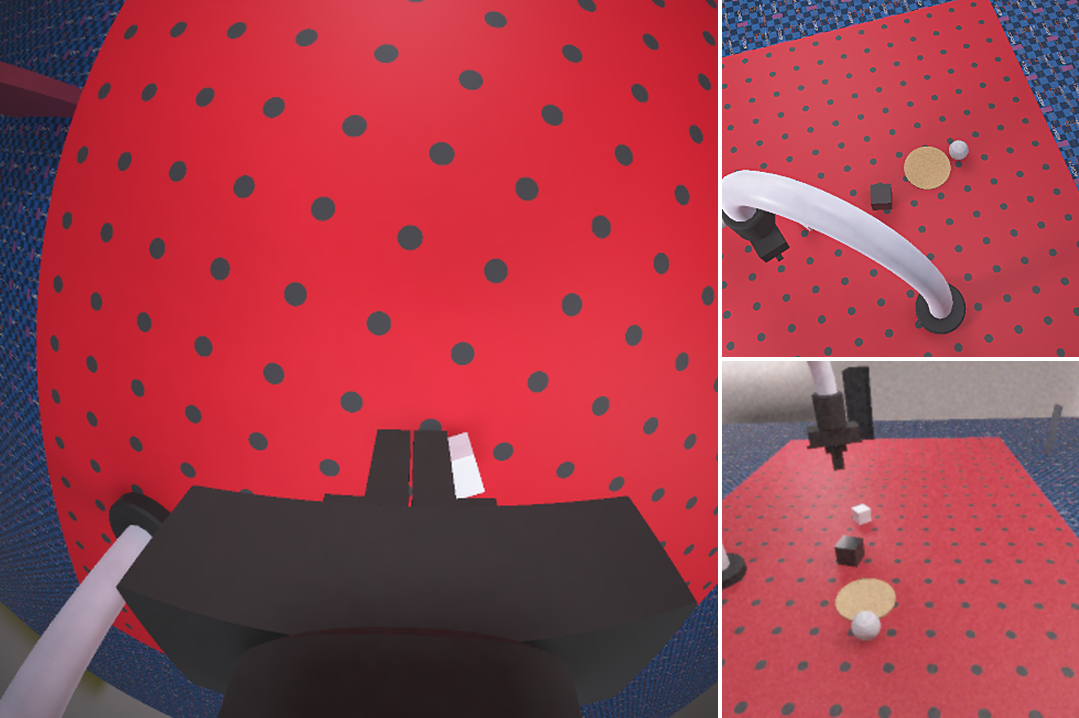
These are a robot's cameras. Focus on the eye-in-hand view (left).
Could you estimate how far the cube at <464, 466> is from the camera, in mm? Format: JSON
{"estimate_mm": 219}
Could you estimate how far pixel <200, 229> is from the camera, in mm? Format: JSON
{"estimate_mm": 230}
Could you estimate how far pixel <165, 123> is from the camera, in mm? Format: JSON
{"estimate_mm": 211}
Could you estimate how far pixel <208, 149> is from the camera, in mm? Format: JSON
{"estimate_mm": 213}
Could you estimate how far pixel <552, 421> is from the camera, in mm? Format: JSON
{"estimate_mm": 235}
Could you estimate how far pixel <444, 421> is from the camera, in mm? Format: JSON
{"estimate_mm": 245}
